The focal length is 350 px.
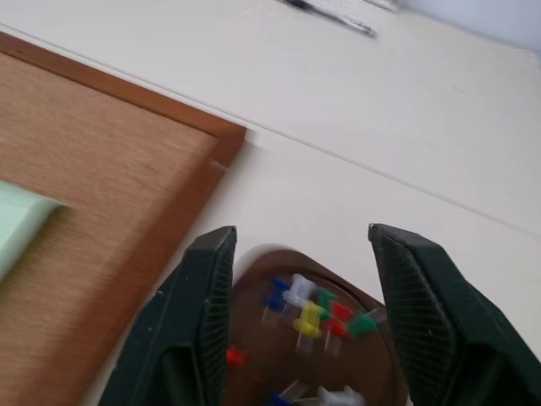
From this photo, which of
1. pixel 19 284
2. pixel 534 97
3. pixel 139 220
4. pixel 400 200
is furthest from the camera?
pixel 534 97

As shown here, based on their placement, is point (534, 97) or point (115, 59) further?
point (534, 97)

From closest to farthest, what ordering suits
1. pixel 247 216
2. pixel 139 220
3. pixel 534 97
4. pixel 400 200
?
pixel 139 220 < pixel 247 216 < pixel 400 200 < pixel 534 97

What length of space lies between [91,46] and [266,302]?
0.809ft

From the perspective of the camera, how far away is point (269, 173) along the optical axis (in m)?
0.222

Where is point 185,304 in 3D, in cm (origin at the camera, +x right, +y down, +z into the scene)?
(-1.6, 1.9, 6.5)

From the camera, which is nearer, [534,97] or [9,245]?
[9,245]

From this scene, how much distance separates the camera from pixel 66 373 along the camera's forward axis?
120mm

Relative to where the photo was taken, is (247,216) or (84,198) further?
(247,216)

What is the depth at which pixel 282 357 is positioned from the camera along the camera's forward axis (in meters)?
0.144

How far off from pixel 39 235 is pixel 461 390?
0.537 ft

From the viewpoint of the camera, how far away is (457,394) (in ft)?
0.205

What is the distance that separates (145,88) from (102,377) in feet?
0.600

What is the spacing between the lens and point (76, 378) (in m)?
0.120

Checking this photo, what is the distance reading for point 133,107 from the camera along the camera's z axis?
0.731 feet

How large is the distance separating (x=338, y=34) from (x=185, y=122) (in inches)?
10.61

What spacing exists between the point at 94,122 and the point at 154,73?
0.265 feet

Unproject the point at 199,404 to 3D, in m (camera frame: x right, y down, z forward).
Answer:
(-0.013, 0.038, 0.064)

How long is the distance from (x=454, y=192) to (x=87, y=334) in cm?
25.0

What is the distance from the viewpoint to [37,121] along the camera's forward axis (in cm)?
19.7

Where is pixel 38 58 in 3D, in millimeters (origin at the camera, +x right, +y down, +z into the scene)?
(-157, -98, 234)

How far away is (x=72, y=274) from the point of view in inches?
5.67

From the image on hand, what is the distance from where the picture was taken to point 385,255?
0.091 m
